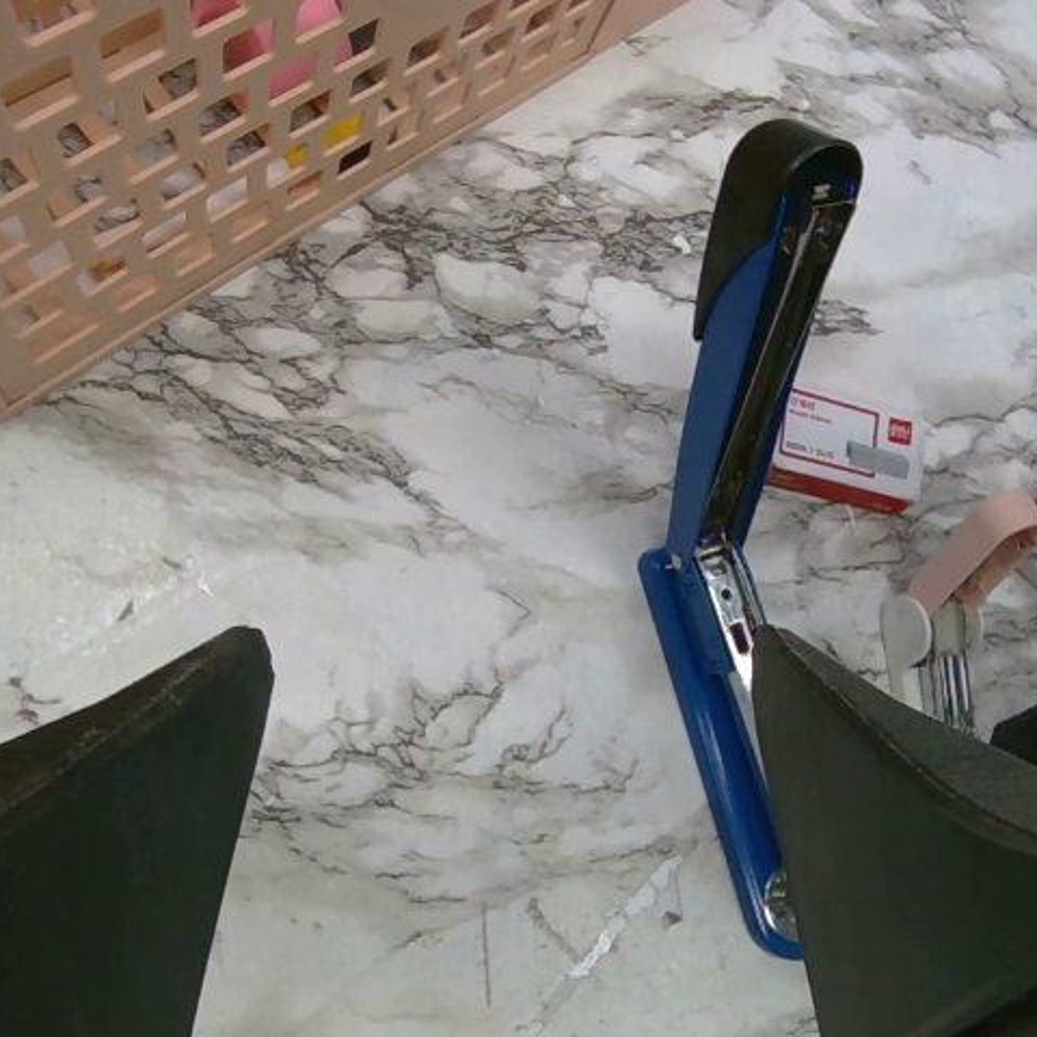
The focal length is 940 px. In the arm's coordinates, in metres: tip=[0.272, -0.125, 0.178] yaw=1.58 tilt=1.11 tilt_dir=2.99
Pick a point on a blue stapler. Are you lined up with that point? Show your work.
Blue stapler: pixel (796, 167)
Spot straight below the gripper: (369, 690)
Error right in the picture ~ 0.075 m
Error up in the picture ~ 0.114 m
Picture right, in the arm's axes = (cos(yaw), sin(yaw)) = (cos(1.58), sin(1.58)) = (-0.009, 1.000)
Picture up, in the arm's axes = (-sin(yaw), cos(yaw)) = (-1.000, -0.009)
Move = error right * picture right + error up * picture up = 0.075 * (-0.009, 1.000) + 0.114 * (-1.000, -0.009) = (-0.115, 0.074) m
New position = tip + move = (0.272, -0.125) + (-0.115, 0.074) = (0.157, -0.051) m
Length of the move = sqrt((-0.115)**2 + 0.074**2) = 0.137 m
Lined up (within 0.02 m)? 0.137 >= 0.02, so no
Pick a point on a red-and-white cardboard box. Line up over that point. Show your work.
Red-and-white cardboard box: pixel (852, 443)
Spot straight below the gripper: (369, 690)
Error right in the picture ~ 0.177 m
Error up in the picture ~ 0.092 m
Picture right, in the arm's axes = (cos(yaw), sin(yaw)) = (cos(1.58), sin(1.58)) = (-0.009, 1.000)
Picture up, in the arm's axes = (-sin(yaw), cos(yaw)) = (-1.000, -0.009)
Move = error right * picture right + error up * picture up = 0.177 * (-0.009, 1.000) + 0.092 * (-1.000, -0.009) = (-0.094, 0.176) m
New position = tip + move = (0.272, -0.125) + (-0.094, 0.176) = (0.178, 0.051) m
Length of the move = sqrt((-0.094)**2 + 0.176**2) = 0.200 m
Already lined up (within 0.02 m)? 0.200 >= 0.02, so no
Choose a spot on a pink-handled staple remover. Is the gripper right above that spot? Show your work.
Pink-handled staple remover: pixel (930, 616)
Spot straight below the gripper: (369, 690)
Error right in the picture ~ 0.200 m
Error up in the picture ~ 0.026 m
Picture right, in the arm's axes = (cos(yaw), sin(yaw)) = (cos(1.58), sin(1.58)) = (-0.009, 1.000)
Picture up, in the arm's axes = (-sin(yaw), cos(yaw)) = (-1.000, -0.009)
Move = error right * picture right + error up * picture up = 0.200 * (-0.009, 1.000) + 0.026 * (-1.000, -0.009) = (-0.028, 0.200) m
New position = tip + move = (0.272, -0.125) + (-0.028, 0.200) = (0.244, 0.075) m
Length of the move = sqrt((-0.028)**2 + 0.200**2) = 0.202 m
Lined up (within 0.02 m)? 0.202 >= 0.02, so no
